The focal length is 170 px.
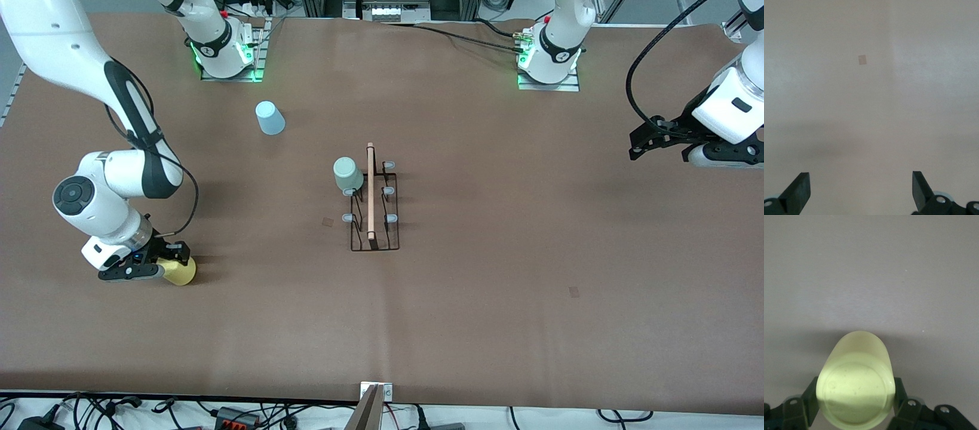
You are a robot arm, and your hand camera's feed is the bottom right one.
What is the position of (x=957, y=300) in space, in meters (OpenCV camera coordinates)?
(0.115, -0.029, 0.231)

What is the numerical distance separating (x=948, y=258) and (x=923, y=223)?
57 millimetres

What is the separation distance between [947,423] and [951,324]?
0.524 ft

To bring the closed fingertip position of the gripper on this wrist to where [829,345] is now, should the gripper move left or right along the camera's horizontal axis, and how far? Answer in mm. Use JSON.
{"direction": "left", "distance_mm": 42}

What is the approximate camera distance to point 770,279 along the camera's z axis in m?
0.22

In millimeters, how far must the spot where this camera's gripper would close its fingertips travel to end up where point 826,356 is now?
77

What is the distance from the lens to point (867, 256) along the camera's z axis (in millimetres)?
226

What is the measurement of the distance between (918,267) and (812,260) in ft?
0.45

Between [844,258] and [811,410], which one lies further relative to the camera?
[844,258]

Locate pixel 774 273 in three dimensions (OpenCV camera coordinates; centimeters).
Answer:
(-12.6, -6.3, 22.1)

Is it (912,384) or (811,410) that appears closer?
(811,410)

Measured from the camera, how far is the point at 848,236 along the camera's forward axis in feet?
0.74

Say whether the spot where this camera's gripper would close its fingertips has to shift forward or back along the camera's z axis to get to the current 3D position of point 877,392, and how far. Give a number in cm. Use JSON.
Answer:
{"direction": "back", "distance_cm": 3.3}

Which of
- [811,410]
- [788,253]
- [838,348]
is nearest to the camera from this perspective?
[811,410]

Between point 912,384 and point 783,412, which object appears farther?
point 912,384

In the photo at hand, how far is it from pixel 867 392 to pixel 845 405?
0.063ft

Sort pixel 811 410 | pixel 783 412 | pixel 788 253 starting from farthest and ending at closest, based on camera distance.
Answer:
pixel 788 253
pixel 811 410
pixel 783 412

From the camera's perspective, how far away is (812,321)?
223 mm

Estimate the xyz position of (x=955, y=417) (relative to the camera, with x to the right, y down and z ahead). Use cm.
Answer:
(4.8, 5.4, 9.8)

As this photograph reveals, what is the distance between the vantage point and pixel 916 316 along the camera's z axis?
8.99 inches

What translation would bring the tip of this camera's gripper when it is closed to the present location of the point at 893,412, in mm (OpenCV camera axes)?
(40, 57, 60)

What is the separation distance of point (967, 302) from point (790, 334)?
237 millimetres

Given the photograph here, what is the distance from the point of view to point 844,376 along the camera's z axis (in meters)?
0.13

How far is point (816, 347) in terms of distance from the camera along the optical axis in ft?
0.73

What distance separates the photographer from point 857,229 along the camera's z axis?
22.6 cm

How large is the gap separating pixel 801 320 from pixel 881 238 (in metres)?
0.15

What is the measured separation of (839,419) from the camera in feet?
0.43
